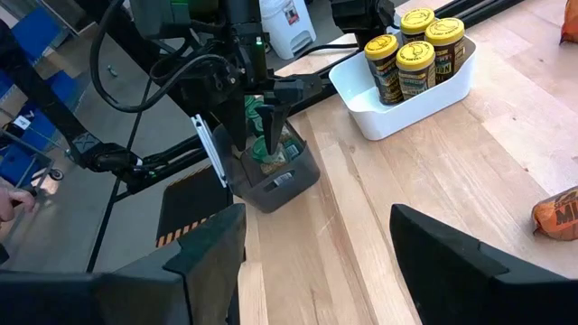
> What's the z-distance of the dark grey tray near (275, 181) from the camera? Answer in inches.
17.2 in
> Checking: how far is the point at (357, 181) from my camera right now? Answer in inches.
17.9 in
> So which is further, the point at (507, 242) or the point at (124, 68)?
The point at (124, 68)
